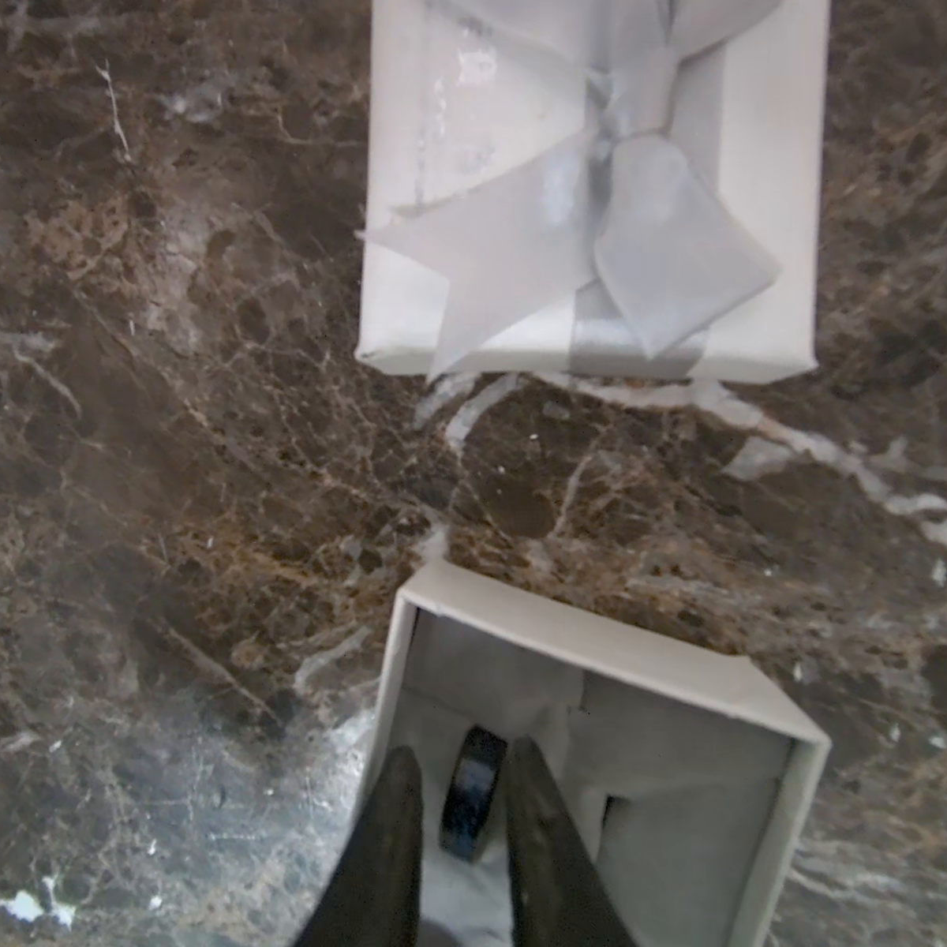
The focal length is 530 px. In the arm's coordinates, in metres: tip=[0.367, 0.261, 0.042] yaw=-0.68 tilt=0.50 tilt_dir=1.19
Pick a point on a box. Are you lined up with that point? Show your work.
Box: at (466, 106)
Going straight down, the gripper lands at: (464, 772)
Offset right in the picture ≈ 0.002 m
Offset up in the picture ≈ 0.104 m
Picture right, in the arm's axes = (cos(yaw), sin(yaw)) = (cos(-0.68), sin(-0.68)) = (0.778, -0.629)
Picture up, in the arm's axes = (-sin(yaw), cos(yaw)) = (0.629, 0.778)
Move = offset right * picture right + offset up * picture up = 0.002 * (0.778, -0.629) + 0.104 * (0.629, 0.778) = (0.067, 0.080) m
Goal = tip + move = (0.367, 0.261) + (0.067, 0.080) = (0.434, 0.341) m
Length of the move = sqrt(0.067^2 + 0.080^2) = 0.104 m
Lined up (within 0.02 m)? 0.104 >= 0.02, so no
